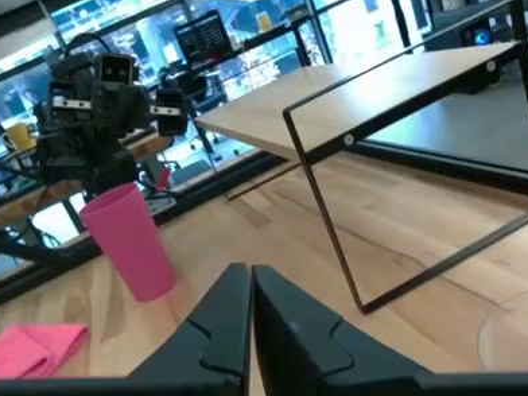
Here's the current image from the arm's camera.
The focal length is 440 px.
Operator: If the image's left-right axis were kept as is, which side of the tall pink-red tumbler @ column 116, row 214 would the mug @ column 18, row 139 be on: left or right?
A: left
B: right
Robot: A: left
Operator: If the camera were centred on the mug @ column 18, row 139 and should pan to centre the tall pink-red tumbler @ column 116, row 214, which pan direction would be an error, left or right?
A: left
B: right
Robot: A: left
